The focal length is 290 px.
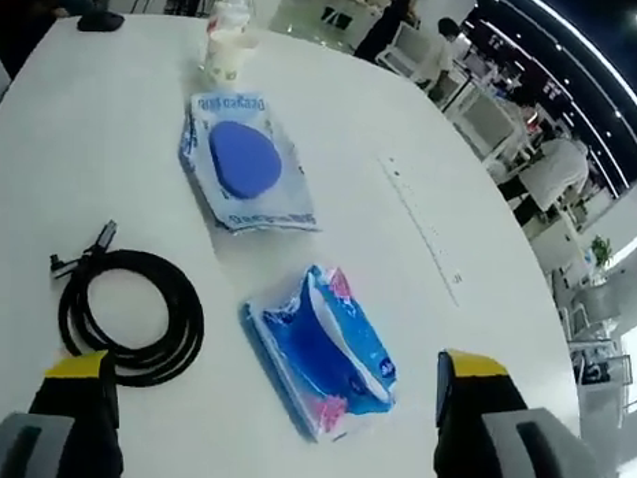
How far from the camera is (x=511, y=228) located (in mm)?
693

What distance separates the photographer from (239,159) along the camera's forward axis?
0.288 metres

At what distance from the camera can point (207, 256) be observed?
230mm

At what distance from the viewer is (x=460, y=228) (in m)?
0.493

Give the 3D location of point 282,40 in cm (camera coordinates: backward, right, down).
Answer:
(-59.7, -7.2, -49.9)

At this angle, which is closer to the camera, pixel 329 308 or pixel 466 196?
pixel 329 308

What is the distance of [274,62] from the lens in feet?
1.620

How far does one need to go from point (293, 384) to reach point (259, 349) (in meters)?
0.039

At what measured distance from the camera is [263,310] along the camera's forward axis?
0.219 meters

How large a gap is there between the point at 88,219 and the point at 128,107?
0.553ft

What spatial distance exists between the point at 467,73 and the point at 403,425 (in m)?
3.654

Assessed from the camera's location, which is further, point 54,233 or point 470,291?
point 470,291

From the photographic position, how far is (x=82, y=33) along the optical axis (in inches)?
11.45

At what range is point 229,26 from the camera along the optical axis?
0.311 meters

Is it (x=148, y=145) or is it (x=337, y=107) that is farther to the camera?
(x=337, y=107)

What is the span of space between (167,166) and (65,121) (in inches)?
5.93

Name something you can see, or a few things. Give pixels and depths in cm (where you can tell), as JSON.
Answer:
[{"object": "cable coil", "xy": [129, 317]}, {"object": "wipes pack", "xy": [243, 160], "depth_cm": 29.0}]

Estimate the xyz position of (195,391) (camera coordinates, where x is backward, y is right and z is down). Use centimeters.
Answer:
(-17.0, -8.3, 10.9)
